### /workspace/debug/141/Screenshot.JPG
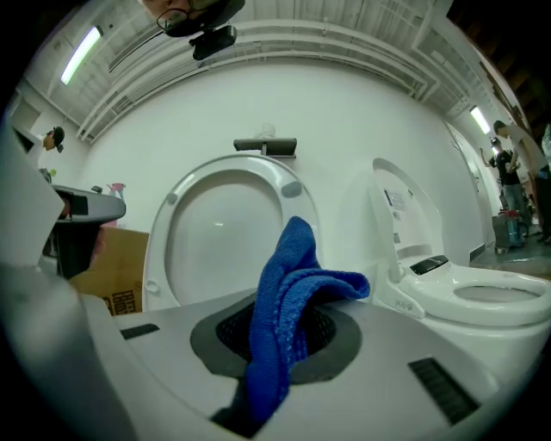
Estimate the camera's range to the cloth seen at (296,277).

8.2 centimetres

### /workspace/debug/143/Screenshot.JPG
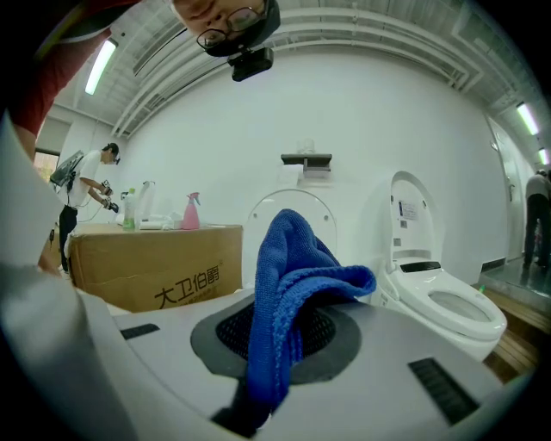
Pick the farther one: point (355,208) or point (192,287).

Point (355,208)

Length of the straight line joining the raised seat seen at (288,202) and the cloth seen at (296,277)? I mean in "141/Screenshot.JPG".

17.2 centimetres

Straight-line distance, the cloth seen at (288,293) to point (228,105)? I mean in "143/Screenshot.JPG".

154.7 centimetres

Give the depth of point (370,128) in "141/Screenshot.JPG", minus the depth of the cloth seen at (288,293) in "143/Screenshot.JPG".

62.2 centimetres

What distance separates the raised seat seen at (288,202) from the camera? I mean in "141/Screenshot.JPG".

23.8 centimetres

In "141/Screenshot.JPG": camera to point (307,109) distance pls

71.8 centimetres

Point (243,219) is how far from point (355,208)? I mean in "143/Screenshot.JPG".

72.1 centimetres

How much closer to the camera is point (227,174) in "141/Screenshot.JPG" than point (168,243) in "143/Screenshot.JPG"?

9.4 centimetres

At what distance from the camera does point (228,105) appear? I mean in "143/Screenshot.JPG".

95.3 centimetres

